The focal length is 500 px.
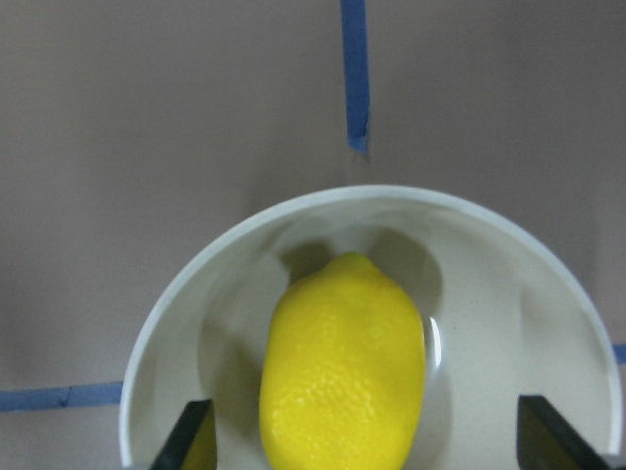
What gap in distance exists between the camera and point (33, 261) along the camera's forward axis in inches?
8.41

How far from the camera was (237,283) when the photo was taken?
0.637ft

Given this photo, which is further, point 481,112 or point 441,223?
point 481,112

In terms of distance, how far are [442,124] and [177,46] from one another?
0.363 feet

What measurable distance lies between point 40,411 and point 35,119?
128 mm

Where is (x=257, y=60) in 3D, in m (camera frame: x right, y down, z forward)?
(-0.022, -0.070, 0.198)

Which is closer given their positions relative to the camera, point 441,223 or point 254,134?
point 441,223

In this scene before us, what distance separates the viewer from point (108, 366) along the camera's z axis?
22.1 cm

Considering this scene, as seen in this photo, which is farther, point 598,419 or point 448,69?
point 448,69

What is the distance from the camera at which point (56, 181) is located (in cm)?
20.8

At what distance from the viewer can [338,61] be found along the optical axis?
0.198 m

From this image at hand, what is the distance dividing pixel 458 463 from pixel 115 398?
150mm

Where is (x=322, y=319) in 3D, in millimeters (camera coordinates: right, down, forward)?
(3, 27, 158)

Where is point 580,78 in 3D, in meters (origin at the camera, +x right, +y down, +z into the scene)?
(0.108, -0.063, 0.197)

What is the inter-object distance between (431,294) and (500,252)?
4.9 centimetres

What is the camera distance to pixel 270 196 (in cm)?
20.7

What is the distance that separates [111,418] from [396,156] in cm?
17.0

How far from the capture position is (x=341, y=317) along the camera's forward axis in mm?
157

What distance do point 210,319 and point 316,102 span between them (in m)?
0.095

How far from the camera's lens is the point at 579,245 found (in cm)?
20.8

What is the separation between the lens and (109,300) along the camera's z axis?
21.6 cm
